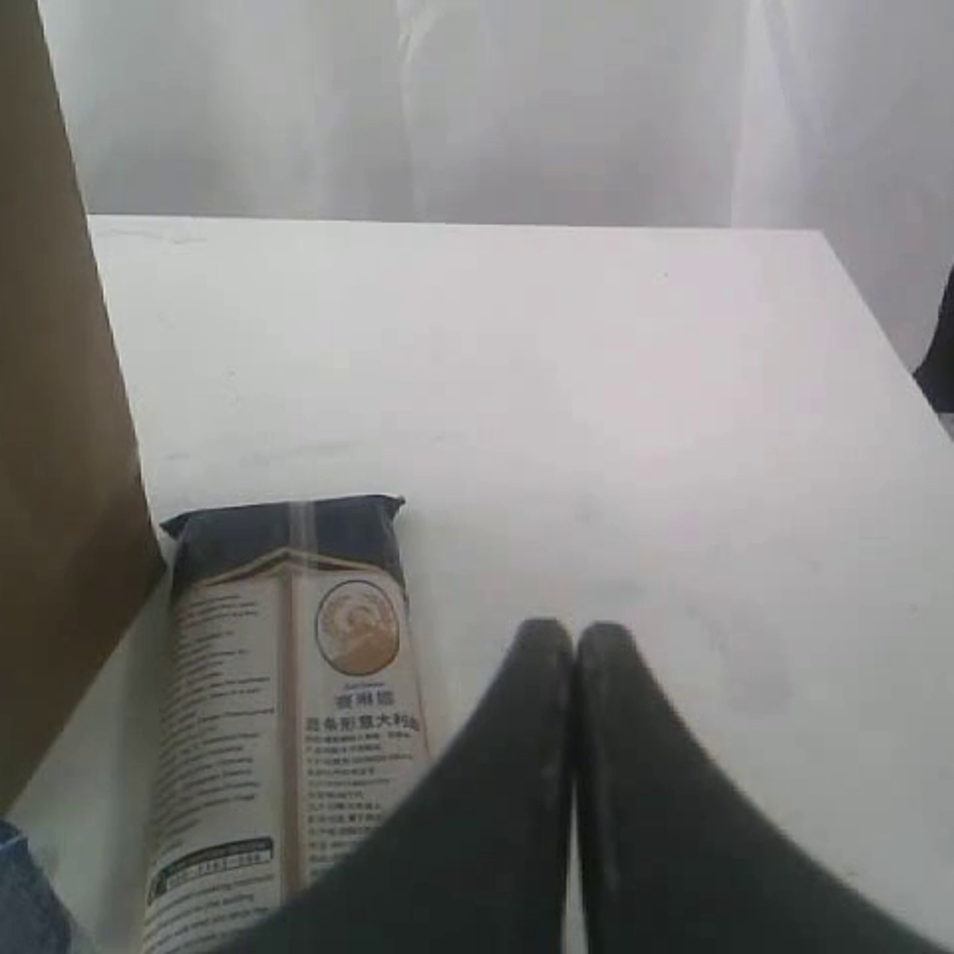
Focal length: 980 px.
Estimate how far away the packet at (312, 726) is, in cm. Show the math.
Real span ≈ 9.0 cm
Endpoints: (161, 720), (425, 731)
Span in pixels = sqrt((425 - 161)^2 + (731 - 720)^2) = 264 px
Distance from the camera = focal length * real span / span in pixels = 980 * 9.0 / 264 = 33.4 cm
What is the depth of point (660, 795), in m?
0.079
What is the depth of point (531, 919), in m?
0.062
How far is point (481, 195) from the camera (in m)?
0.739
